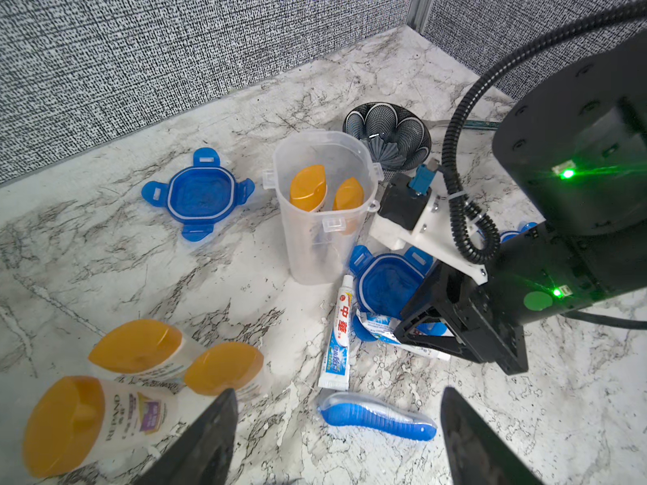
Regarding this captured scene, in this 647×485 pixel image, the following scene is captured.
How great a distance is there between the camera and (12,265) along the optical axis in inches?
10.89

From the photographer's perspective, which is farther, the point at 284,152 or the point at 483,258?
the point at 284,152

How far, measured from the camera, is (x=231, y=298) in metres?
0.283

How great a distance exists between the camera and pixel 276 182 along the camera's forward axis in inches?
7.64

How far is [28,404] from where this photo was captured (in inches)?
9.00

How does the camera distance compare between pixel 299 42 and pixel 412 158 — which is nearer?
pixel 412 158

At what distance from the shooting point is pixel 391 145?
14.99 inches

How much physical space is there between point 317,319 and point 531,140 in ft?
0.740

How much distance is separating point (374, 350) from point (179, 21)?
452 millimetres

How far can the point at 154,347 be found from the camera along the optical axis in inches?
6.09

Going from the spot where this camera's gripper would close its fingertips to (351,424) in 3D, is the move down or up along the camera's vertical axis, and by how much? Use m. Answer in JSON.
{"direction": "down", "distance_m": 0.096}

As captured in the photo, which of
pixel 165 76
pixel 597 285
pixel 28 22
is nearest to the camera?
pixel 597 285

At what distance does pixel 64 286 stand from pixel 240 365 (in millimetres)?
240

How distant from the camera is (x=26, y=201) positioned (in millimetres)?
311

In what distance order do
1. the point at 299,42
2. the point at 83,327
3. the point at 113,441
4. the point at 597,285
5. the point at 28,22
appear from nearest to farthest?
the point at 597,285 → the point at 113,441 → the point at 83,327 → the point at 28,22 → the point at 299,42

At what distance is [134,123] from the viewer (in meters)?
0.397

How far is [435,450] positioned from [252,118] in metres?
0.434

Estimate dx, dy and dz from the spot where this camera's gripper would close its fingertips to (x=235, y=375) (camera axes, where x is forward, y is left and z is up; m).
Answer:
(0.055, 0.052, -0.017)

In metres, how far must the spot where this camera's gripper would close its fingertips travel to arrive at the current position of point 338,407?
0.161

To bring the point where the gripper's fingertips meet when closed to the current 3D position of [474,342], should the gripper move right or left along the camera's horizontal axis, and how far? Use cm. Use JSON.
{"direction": "right", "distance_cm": 9.5}

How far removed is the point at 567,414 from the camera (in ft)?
0.846

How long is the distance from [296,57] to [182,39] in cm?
19.0

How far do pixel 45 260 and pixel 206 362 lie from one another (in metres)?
0.256

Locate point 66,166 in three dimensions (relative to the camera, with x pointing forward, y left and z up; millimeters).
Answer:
(338, 307, 85)

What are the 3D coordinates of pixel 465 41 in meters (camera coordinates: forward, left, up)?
(0.572, -0.303, 0.401)

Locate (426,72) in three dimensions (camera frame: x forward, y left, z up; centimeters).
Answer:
(50.3, -19.2, 29.5)
